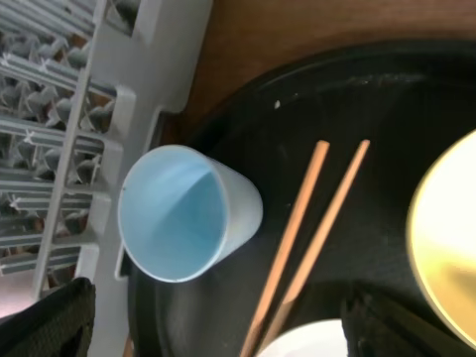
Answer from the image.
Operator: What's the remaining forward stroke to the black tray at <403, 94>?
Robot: Around 13.8 cm
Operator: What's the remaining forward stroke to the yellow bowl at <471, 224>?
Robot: Around 8.4 cm
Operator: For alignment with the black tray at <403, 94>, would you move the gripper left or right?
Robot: Right
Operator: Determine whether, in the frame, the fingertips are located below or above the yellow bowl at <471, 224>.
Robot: Below
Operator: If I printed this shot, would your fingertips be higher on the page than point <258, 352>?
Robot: Yes
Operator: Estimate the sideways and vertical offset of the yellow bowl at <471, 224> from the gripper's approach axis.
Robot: Right 14.6 cm, down 2.9 cm
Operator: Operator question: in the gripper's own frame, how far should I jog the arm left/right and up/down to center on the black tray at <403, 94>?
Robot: Right 11.9 cm, up 3.4 cm
